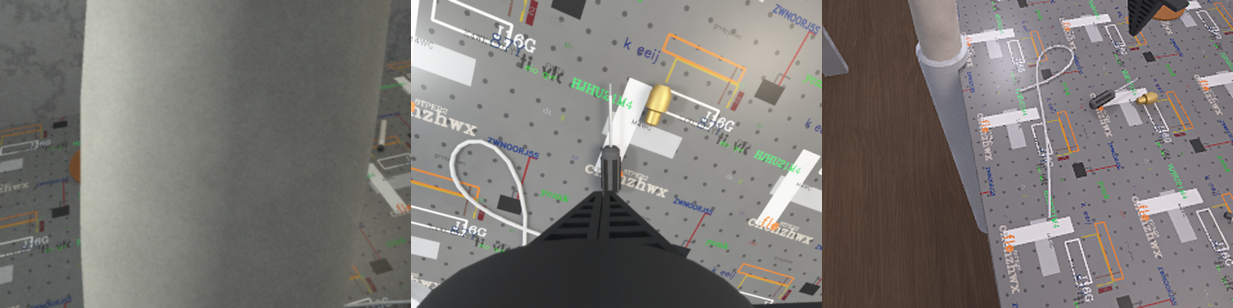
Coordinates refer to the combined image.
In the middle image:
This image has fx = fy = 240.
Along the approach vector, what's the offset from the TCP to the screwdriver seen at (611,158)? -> Still 10.4cm.
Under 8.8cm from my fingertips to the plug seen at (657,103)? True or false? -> false
